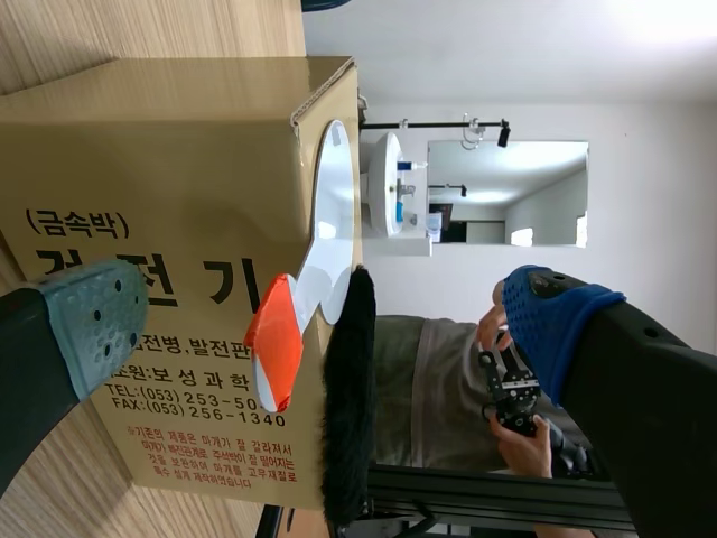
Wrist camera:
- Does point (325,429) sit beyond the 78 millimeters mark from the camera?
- yes
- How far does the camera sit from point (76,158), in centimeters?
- I'd estimate 11.7 centimeters.
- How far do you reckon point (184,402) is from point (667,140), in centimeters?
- It's about 280.6 centimeters.
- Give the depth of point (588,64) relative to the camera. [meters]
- The camera is 1.937 meters from point (588,64).
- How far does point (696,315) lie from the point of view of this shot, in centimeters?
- It's about 232.0 centimeters away.
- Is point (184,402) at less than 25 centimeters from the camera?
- yes
